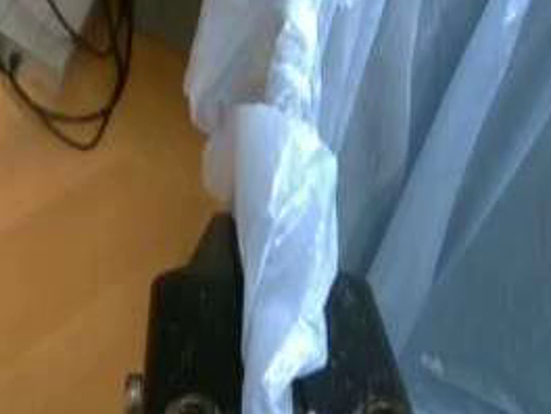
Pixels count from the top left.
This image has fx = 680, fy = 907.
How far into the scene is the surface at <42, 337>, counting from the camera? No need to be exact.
870 mm.
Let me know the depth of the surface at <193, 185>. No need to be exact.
1106 mm.
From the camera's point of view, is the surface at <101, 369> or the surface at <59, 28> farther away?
The surface at <59, 28>.
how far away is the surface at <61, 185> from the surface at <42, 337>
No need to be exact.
190 mm.
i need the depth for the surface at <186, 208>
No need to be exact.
1084 mm.
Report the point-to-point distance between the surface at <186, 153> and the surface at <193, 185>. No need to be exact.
46 mm.
